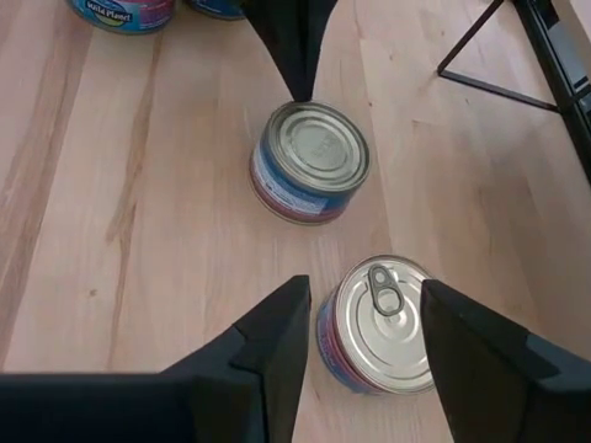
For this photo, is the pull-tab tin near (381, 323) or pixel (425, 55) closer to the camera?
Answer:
The pull-tab tin near (381, 323), it seems.
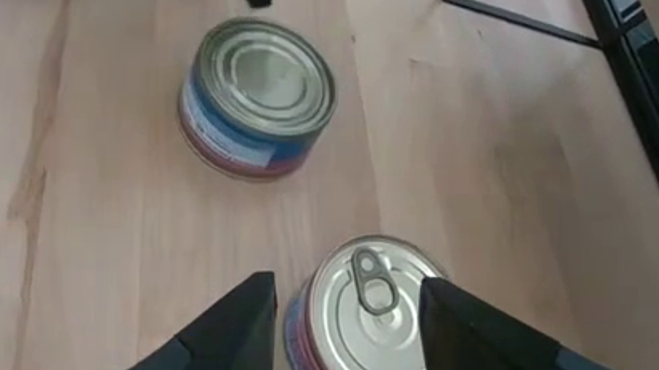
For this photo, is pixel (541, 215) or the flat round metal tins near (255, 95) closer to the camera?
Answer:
The flat round metal tins near (255, 95), it seems.
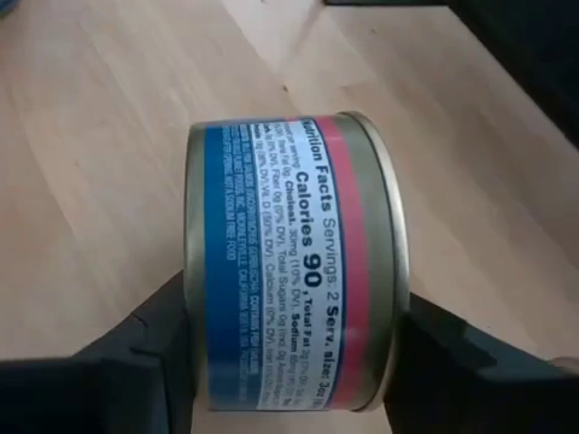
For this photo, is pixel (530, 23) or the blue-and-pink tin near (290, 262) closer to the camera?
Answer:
The blue-and-pink tin near (290, 262), it seems.
